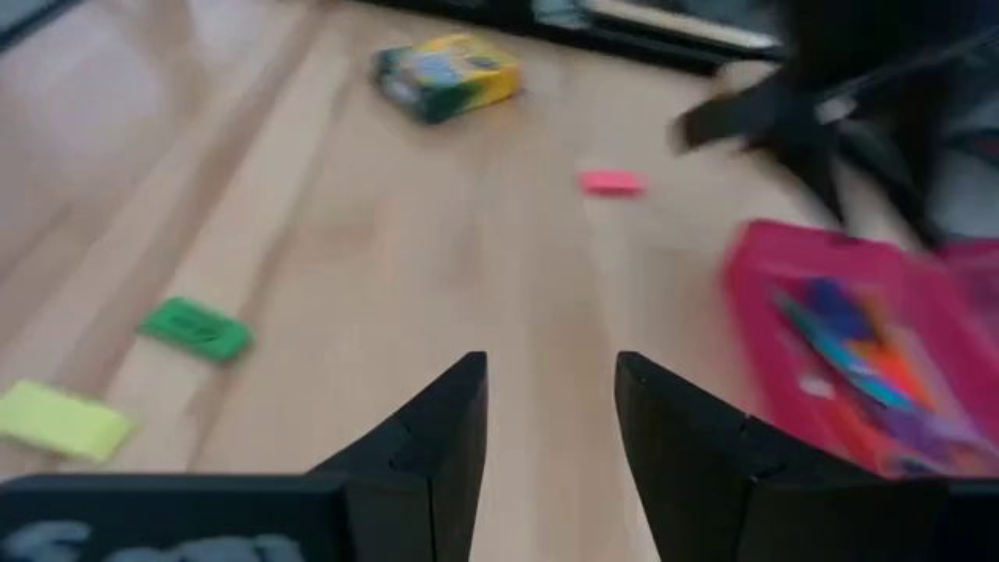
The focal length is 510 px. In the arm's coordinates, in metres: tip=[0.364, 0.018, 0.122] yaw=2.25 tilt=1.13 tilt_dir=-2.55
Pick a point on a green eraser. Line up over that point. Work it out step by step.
Green eraser: at (181, 322)
Where the gripper would land: (467, 552)
Offset right in the picture ≈ -0.143 m
Offset up in the picture ≈ 0.089 m
Picture right, in the arm's axes = (cos(yaw), sin(yaw)) = (cos(2.25), sin(2.25)) = (-0.628, 0.778)
Picture up, in the arm's axes = (-sin(yaw), cos(yaw)) = (-0.778, -0.628)
Move = offset right × picture right + offset up × picture up = -0.143 × (-0.628, 0.778) + 0.089 × (-0.778, -0.628) = (0.021, -0.167) m
Goal = tip + move = (0.364, 0.018) + (0.021, -0.167) = (0.385, -0.149) m
Length of the move = √(0.021² + (-0.167)²) = 0.168 m
Lined up to begin with (within 0.02 m)? 0.168 ≥ 0.02, so no
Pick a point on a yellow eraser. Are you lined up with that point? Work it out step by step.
Yellow eraser: at (50, 419)
Where the gripper would land: (467, 552)
Offset right in the picture ≈ -0.170 m
Offset up in the picture ≈ 0.036 m
Picture right, in the arm's axes = (cos(yaw), sin(yaw)) = (cos(2.25), sin(2.25)) = (-0.628, 0.778)
Picture up, in the arm's axes = (-sin(yaw), cos(yaw)) = (-0.778, -0.628)
Move = offset right × picture right + offset up × picture up = -0.170 × (-0.628, 0.778) + 0.036 × (-0.778, -0.628) = (0.079, -0.155) m
Goal = tip + move = (0.364, 0.018) + (0.079, -0.155) = (0.443, -0.137) m
Length of the move = √(0.079² + (-0.155)²) = 0.174 m
Lined up (within 0.02 m)? 0.174 ≥ 0.02, so no
